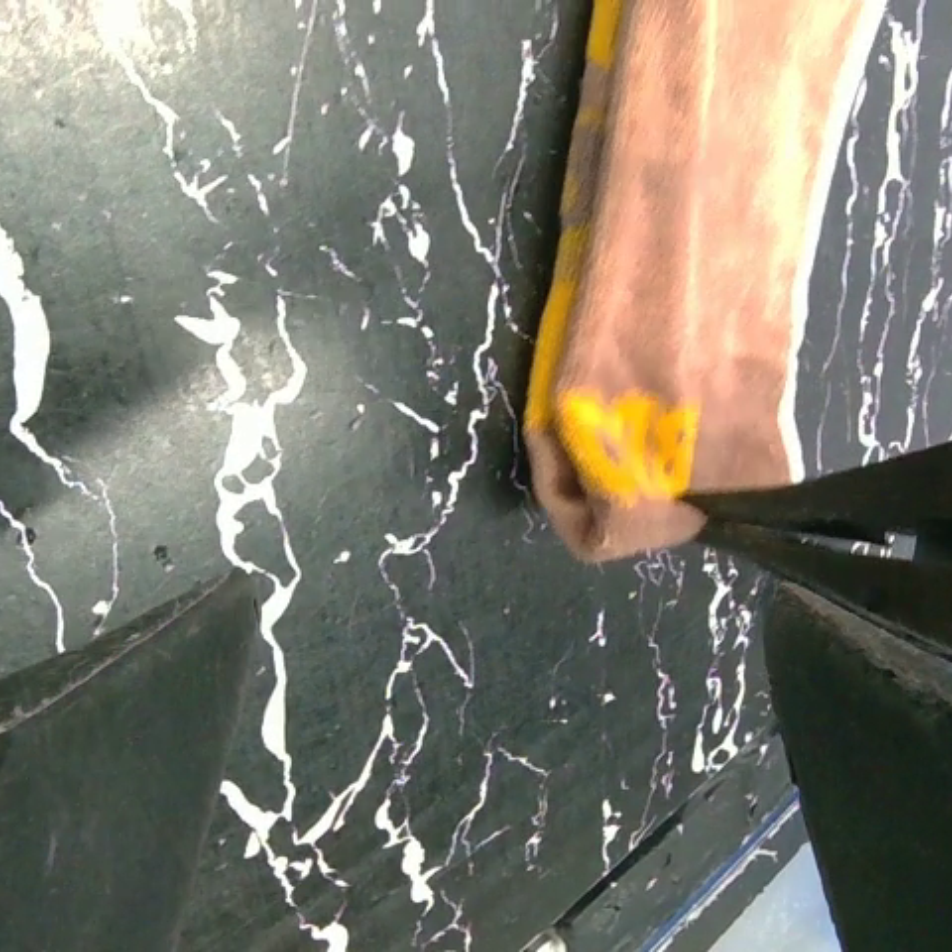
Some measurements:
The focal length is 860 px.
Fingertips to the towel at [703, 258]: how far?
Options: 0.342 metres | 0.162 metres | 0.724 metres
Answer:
0.162 metres
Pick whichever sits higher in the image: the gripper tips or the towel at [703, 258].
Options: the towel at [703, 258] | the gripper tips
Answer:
the towel at [703, 258]
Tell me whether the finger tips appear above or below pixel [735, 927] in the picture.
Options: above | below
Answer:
above
